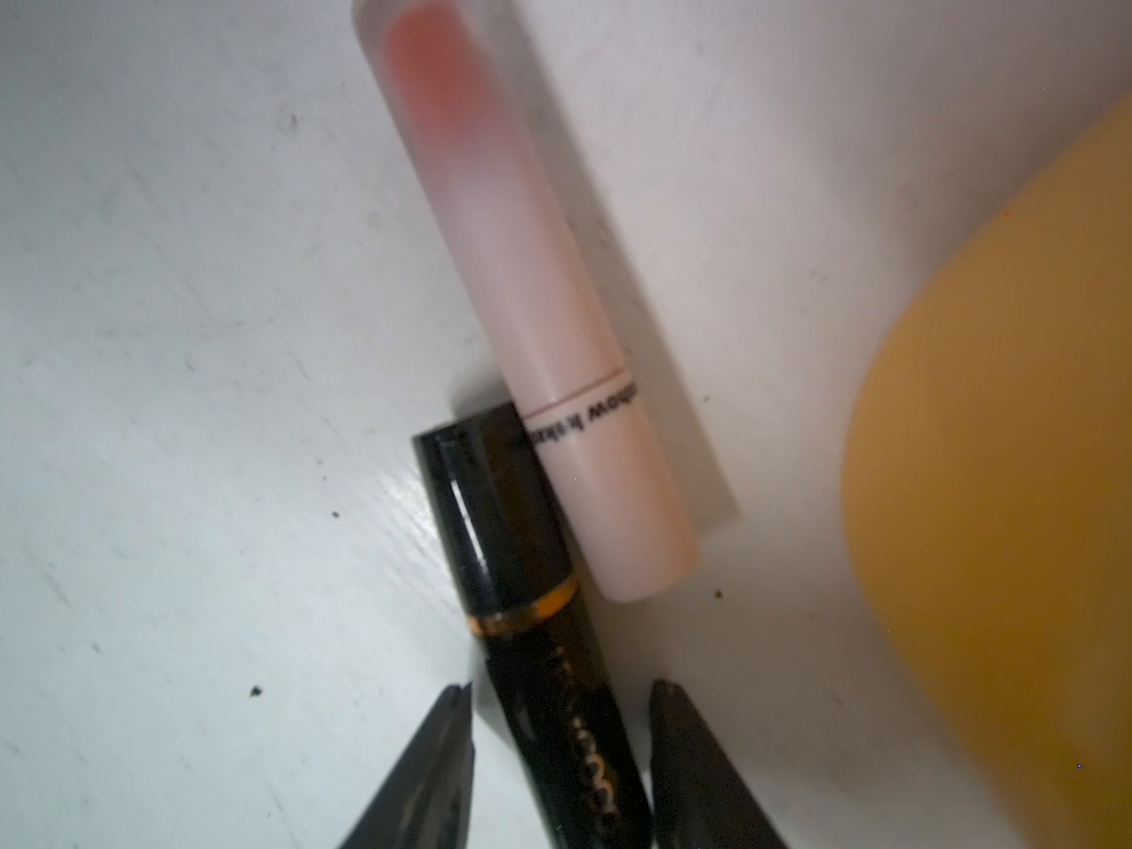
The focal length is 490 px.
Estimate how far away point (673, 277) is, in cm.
8.0
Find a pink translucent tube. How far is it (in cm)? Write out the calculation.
Pixel: (558, 353)
Edges: (476, 311), (583, 265)
Size in the image = √((583 - 476)² + (311 - 265)²) = 116 px
Real size ≈ 1.7 cm
Distance = focal length · real size / size in the image = 490 · 1.7 / 116 = 7.2 cm
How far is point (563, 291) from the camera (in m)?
0.069
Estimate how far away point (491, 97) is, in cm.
6.9
